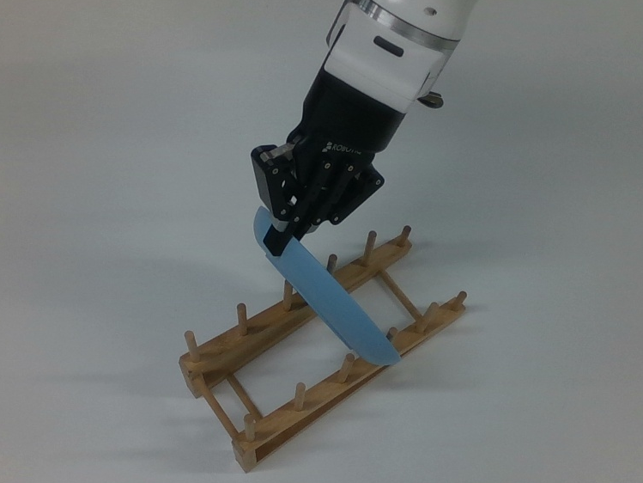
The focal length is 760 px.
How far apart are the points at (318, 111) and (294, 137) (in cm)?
3.0
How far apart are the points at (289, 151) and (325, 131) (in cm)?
3.4
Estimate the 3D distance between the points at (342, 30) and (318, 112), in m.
0.08
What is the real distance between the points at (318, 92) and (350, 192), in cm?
10.7
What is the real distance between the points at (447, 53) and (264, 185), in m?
0.17
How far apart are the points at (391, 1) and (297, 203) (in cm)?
17.6
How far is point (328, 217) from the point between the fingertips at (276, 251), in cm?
5.4
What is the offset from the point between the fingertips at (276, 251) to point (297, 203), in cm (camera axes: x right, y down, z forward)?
1.8, -3.9, -4.7
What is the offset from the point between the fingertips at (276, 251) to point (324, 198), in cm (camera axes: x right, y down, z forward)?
3.9, -4.4, -3.7
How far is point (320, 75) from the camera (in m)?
0.57
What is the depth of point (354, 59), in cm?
49.0
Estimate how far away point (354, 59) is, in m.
0.49
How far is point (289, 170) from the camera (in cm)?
61.1
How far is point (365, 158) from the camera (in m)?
0.62
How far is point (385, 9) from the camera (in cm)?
51.7
